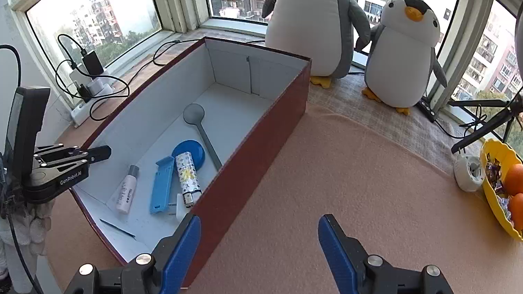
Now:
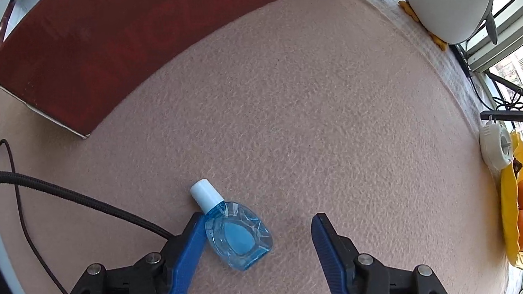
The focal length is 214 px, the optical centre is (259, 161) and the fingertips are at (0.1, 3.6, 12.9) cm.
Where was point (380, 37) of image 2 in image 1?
[355, 150]
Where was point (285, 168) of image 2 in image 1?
[316, 275]
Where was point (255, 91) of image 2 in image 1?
[287, 238]
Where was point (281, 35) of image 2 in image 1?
[290, 189]
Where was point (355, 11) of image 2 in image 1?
[332, 134]
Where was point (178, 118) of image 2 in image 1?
[249, 266]
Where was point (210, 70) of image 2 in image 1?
[257, 232]
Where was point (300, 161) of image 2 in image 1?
[323, 268]
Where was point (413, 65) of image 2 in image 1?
[383, 158]
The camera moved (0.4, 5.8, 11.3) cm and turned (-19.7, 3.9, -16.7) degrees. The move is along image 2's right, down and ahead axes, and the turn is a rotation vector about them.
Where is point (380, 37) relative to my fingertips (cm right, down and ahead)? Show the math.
Same point in image 1: (355, 150)
Lens distortion: too large to triangulate
Estimated depth ≈ 17.8 cm
Right of the camera ≈ 13.4 cm
Down from the camera ≈ -13.6 cm
From the fingertips = (right, down, depth) - fingertips = (13.4, -13.6, 17.8) - (0.1, 3.6, 12.9) = (13.3, -17.2, 4.9) cm
Would closing now pinch that exact spot? no
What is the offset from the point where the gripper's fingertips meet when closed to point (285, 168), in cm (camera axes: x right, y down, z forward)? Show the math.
Same point in image 1: (316, 275)
Lens distortion: too large to triangulate
Estimated depth ≈ 13.6 cm
Right of the camera = (x - centre x) × depth / focal length = (285 - 259) × 13.6 / 214 = 1.7 cm
Down from the camera = (y - centre y) × depth / focal length = (168 - 161) × 13.6 / 214 = 0.4 cm
From the fingertips = (right, down, depth) - fingertips = (1.7, 0.4, 13.6) - (0.1, 3.6, 12.9) = (1.6, -3.2, 0.7) cm
Would closing now pinch that exact spot? no
